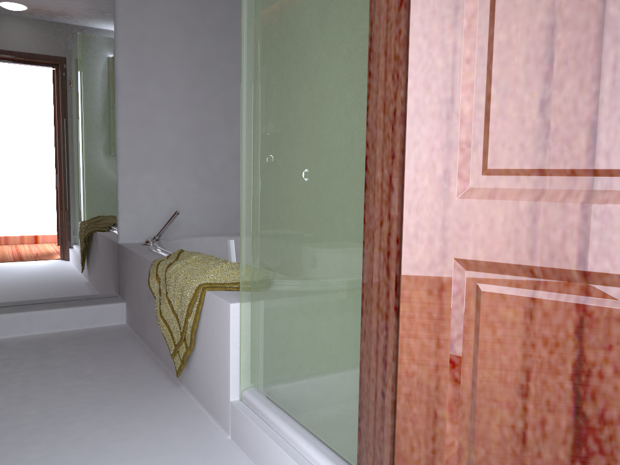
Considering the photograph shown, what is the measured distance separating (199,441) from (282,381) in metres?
0.41

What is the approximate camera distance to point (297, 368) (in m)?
1.48

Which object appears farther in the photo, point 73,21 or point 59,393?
point 73,21

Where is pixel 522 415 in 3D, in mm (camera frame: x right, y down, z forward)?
(305, 262, 770)

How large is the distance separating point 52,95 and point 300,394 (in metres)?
2.38

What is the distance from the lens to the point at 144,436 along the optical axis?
1.77 m

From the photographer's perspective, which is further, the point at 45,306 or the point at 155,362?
the point at 45,306

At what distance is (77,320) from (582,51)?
2919 millimetres

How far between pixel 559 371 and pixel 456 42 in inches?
19.2

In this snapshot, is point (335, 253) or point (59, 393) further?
point (59, 393)

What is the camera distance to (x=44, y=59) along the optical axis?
9.62 ft

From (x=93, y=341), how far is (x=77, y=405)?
834mm

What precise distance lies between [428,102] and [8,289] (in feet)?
9.39

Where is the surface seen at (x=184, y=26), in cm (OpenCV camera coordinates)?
(-77, -127, 332)

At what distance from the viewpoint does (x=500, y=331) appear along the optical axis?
780 millimetres

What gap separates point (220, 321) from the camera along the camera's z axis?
5.94 feet

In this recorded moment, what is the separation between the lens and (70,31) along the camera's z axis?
298cm

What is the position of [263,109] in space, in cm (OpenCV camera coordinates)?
(-14, -37, 161)

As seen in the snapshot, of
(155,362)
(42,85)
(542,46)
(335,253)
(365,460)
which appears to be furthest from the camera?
(42,85)

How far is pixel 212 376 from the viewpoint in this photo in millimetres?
1891

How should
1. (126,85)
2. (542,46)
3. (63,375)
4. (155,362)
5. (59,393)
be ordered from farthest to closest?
(126,85)
(155,362)
(63,375)
(59,393)
(542,46)

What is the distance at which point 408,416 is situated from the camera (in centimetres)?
87

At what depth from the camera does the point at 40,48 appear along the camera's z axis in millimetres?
2916
